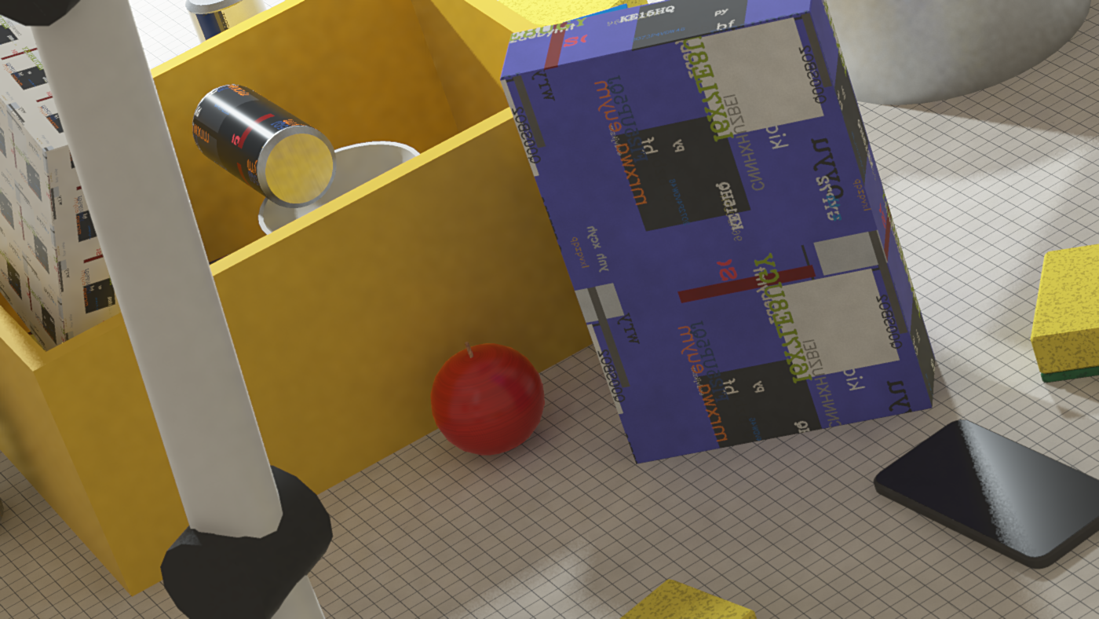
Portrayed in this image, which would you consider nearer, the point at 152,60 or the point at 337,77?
the point at 337,77

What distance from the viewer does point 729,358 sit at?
7.926 feet

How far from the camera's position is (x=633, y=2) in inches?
115.93

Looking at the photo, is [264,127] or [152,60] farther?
[152,60]

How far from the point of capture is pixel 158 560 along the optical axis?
251.1 centimetres

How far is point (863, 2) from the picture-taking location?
2698 mm

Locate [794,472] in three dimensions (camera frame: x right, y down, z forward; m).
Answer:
(0.144, 0.095, 2.407)

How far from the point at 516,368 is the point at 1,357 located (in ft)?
1.036

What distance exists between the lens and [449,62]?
2.774 m

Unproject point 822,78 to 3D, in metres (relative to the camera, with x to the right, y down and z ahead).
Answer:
(0.153, -0.130, 2.306)

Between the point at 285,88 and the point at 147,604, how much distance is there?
16.82 inches

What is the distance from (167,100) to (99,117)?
70.4 cm

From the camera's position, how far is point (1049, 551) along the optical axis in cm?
225.0

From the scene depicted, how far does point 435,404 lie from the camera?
250.3 centimetres

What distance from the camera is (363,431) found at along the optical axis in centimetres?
254.5

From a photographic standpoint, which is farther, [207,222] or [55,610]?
[207,222]

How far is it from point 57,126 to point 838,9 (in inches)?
22.65
